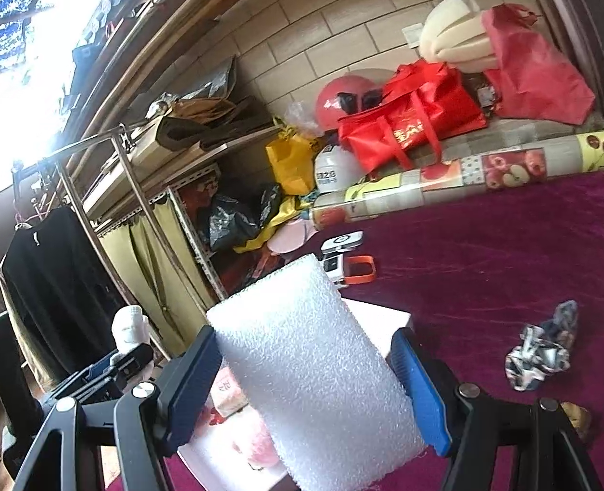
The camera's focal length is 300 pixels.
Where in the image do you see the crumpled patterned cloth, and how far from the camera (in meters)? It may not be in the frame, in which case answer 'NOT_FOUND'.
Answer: (540, 350), 0.196 metres
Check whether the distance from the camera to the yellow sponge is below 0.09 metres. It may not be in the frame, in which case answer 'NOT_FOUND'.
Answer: NOT_FOUND
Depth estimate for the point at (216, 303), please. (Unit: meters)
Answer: 1.222 metres
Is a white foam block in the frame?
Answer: yep
